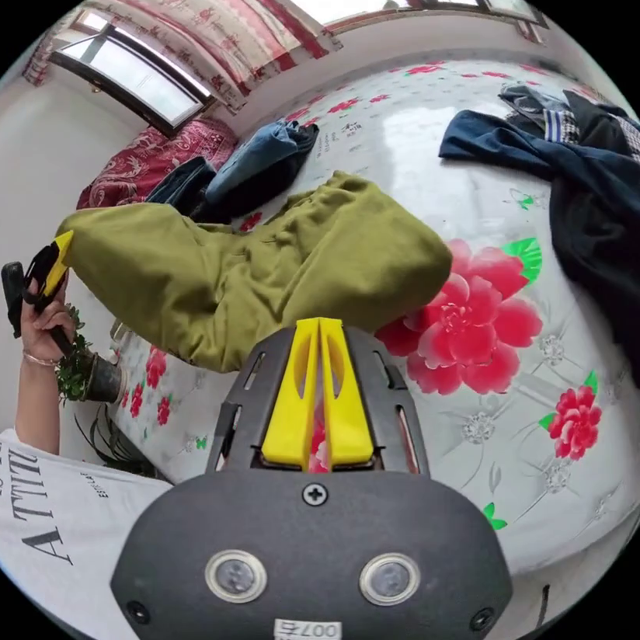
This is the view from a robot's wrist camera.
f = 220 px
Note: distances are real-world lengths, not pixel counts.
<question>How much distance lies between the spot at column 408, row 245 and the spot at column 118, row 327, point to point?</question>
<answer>approximately 1323mm</answer>
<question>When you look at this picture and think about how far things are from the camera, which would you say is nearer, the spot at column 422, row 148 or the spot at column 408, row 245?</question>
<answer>the spot at column 408, row 245</answer>
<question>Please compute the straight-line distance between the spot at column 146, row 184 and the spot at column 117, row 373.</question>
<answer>approximately 1038mm</answer>
